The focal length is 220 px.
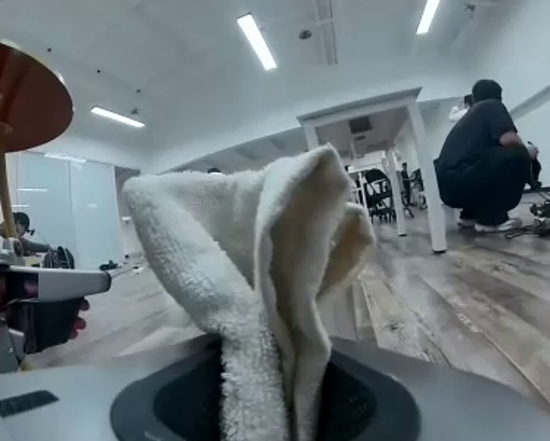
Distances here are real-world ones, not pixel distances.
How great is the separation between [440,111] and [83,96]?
26.325 feet

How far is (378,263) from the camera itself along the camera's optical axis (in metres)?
0.98

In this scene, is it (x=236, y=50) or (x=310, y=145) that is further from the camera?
(x=236, y=50)

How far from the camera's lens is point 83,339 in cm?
52.6

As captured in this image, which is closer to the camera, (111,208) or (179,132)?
(111,208)

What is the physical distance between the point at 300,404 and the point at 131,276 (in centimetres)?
221.6

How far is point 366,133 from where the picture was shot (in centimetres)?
109.8

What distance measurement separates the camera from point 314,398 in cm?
7.7

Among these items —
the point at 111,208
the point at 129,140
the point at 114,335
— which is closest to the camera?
the point at 114,335

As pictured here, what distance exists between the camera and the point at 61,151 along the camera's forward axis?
3308 mm

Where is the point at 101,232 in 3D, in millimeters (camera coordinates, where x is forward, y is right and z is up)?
(4006, -3720, -248)

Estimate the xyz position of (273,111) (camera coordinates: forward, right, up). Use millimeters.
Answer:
(4555, -19, 2372)

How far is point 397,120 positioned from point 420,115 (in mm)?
202

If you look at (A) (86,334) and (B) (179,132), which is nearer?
(A) (86,334)

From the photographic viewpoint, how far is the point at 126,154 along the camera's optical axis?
495.7cm

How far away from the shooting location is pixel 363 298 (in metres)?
0.62

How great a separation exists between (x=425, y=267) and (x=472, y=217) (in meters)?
1.07

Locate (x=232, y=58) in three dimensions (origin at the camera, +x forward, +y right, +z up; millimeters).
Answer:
(3794, -818, 3216)

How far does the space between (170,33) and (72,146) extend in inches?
120.66

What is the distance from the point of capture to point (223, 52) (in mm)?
3602

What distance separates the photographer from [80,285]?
17.6cm

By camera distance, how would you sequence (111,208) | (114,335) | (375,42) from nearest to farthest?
(114,335), (375,42), (111,208)

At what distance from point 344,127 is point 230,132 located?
4285 millimetres
